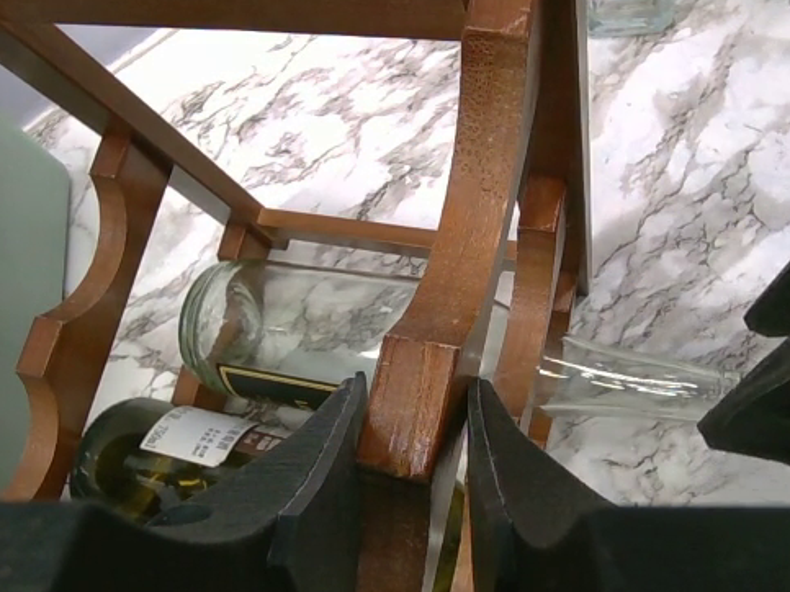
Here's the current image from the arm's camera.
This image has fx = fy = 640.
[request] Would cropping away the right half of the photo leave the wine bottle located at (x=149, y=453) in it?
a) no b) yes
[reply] b
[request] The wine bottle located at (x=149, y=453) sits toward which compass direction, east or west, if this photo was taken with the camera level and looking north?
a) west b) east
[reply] a
